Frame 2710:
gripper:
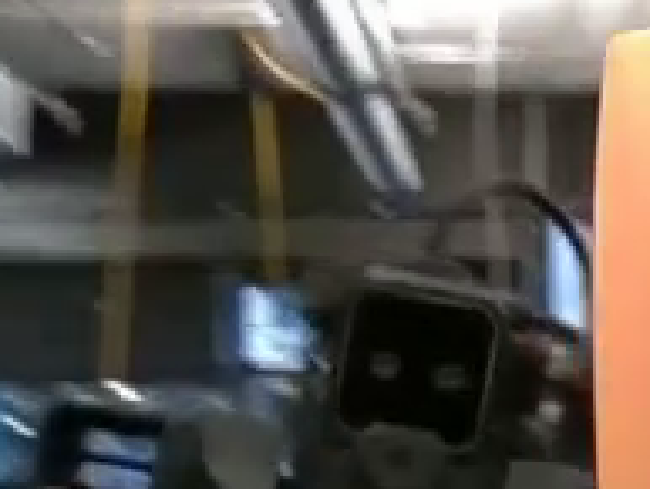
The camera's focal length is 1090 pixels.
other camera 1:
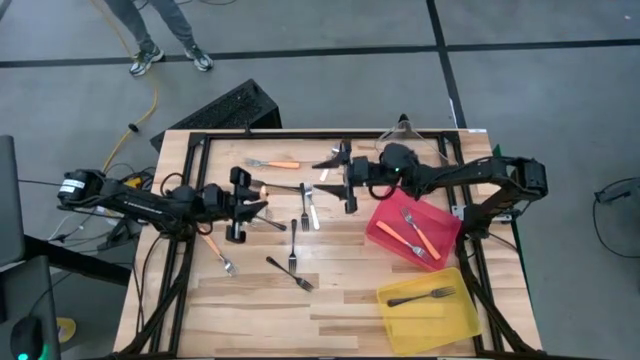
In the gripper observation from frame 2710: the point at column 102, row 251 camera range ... 4.81 m
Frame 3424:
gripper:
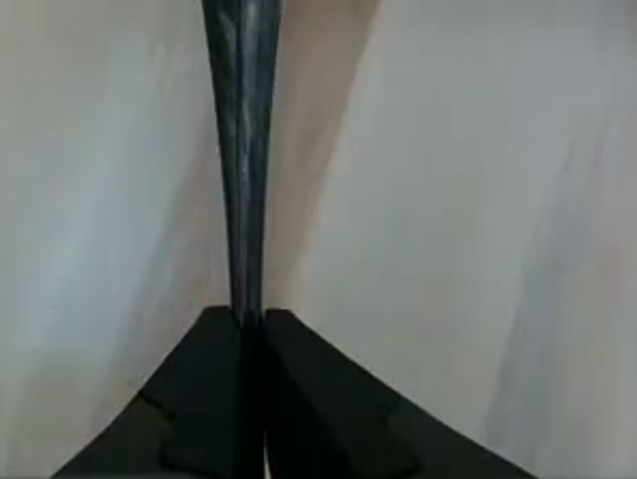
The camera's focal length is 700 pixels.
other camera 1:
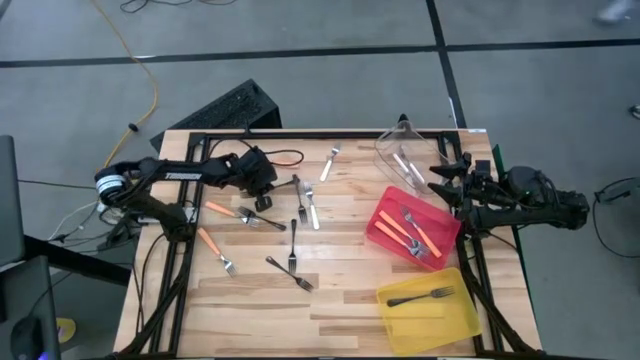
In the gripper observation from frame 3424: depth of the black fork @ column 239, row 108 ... 0.10 m
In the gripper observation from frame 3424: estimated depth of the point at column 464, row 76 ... 0.15 m
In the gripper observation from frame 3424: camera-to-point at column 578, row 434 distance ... 0.14 m
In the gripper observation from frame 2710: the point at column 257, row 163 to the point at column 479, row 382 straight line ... 4.52 m
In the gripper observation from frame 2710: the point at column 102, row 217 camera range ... 4.84 m
